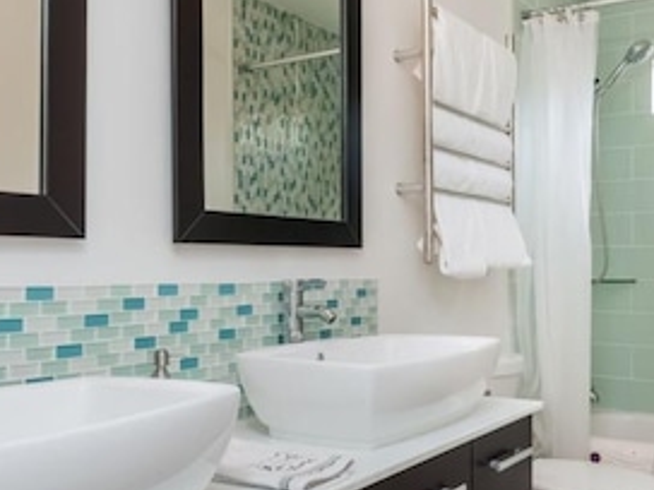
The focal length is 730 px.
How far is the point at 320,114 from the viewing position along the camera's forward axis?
6.13ft

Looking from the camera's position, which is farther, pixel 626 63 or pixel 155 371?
pixel 626 63

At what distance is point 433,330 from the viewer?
2208mm

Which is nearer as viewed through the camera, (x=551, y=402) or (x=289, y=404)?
(x=289, y=404)

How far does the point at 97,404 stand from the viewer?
3.97 ft

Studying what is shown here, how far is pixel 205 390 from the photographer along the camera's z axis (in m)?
1.05

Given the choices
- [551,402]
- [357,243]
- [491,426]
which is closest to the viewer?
[491,426]

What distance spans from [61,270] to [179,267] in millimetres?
243

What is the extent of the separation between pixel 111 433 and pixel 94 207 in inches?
24.9

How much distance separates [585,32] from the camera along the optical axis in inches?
102

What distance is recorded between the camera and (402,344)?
71.9 inches

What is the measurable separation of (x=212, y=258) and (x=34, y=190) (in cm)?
39

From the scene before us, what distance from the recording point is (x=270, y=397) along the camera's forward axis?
1.43 metres

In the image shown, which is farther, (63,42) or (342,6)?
(342,6)

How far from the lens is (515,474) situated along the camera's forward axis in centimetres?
168

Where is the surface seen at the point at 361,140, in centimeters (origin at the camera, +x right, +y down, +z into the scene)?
(10, -28, 196)

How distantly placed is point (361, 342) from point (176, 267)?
52cm

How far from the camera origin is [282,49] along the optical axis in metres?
1.77

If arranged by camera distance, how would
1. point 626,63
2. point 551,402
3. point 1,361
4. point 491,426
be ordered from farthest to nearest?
1. point 626,63
2. point 551,402
3. point 491,426
4. point 1,361

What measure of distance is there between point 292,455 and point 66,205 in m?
0.56

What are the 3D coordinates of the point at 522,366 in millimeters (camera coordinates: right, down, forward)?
(718, 443, 2549)

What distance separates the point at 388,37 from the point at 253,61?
559mm

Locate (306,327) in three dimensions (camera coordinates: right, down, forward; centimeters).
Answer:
(-4, 20, 175)
